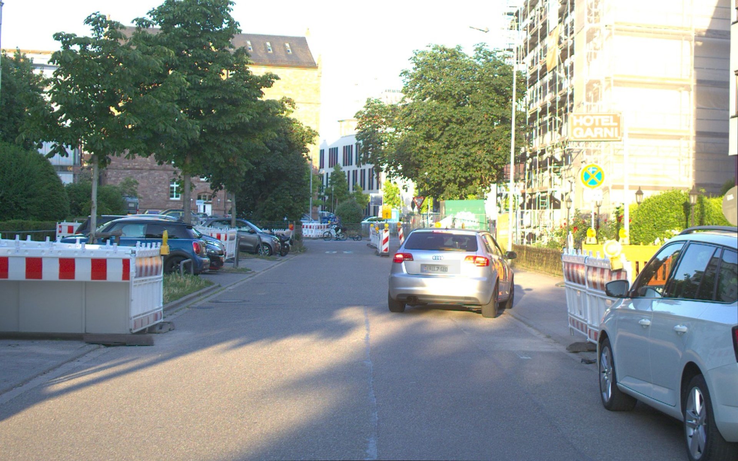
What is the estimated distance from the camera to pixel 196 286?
2632cm

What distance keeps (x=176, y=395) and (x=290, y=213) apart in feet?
181

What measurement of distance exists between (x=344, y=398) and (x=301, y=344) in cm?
481

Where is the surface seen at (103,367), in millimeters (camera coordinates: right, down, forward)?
(-2581, 1386, 12946)

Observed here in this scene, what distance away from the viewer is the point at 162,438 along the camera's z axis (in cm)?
882

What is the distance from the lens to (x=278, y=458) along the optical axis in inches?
319

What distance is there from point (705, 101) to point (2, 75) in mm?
31212

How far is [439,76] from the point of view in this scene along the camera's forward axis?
6740 cm

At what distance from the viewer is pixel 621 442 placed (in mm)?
9089

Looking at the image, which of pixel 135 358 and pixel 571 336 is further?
pixel 571 336

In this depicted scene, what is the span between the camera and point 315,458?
8.03 m

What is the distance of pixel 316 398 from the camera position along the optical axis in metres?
10.6

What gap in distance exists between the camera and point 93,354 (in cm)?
1424

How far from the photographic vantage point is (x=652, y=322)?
365 inches

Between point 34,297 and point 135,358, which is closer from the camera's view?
point 135,358

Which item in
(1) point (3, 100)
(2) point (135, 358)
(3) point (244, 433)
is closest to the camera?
(3) point (244, 433)

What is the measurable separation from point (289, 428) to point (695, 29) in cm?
4537

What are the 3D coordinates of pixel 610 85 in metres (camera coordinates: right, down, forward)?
(9.31, -5.34, 50.32)

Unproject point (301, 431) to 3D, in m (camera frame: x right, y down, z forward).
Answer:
(-0.45, 1.40, 9.02)

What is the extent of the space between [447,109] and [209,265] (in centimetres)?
3573

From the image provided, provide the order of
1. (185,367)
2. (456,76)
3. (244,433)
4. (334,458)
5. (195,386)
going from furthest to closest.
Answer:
(456,76) > (185,367) > (195,386) > (244,433) > (334,458)

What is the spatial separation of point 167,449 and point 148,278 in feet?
24.8

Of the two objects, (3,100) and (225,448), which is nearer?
(225,448)
